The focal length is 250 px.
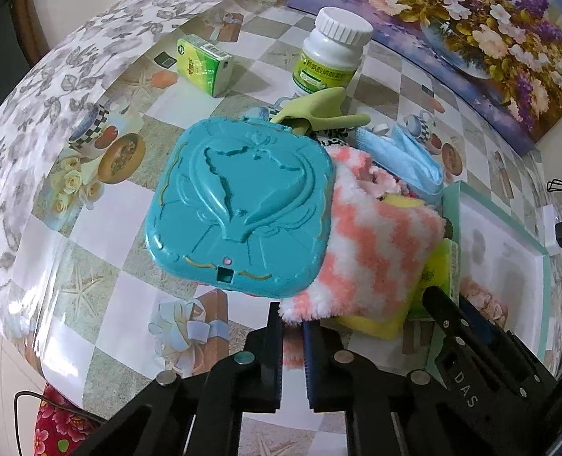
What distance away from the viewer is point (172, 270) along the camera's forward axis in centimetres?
9.4

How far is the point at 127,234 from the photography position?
0.551ft

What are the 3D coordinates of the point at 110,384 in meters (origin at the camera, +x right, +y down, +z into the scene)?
(-0.132, 0.115, 0.129)

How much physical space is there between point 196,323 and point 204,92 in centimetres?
21.5

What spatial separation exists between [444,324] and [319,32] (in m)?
0.249

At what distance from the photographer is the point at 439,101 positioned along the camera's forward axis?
0.307m

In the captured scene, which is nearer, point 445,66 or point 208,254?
point 208,254

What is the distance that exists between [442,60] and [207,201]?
1.593ft

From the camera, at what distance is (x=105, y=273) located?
156 millimetres

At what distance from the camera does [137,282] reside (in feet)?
0.527

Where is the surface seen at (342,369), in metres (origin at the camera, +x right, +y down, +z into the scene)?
(0.019, 0.044, 0.068)

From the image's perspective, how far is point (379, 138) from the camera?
0.191 m

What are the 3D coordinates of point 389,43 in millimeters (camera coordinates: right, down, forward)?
(188, -337, 326)

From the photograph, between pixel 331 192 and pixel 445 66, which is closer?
pixel 331 192

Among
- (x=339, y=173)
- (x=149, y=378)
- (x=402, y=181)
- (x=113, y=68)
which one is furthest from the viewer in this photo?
(x=113, y=68)

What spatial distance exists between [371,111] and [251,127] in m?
0.208

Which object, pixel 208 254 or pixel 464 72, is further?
pixel 464 72

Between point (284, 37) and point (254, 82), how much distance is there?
0.125m

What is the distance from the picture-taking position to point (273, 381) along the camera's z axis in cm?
6.8

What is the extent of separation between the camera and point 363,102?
26.1cm

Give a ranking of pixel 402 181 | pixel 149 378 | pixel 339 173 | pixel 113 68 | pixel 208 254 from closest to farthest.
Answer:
pixel 208 254 → pixel 339 173 → pixel 149 378 → pixel 402 181 → pixel 113 68

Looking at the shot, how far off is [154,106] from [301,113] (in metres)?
0.151

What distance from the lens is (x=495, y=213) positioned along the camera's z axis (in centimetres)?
23.1
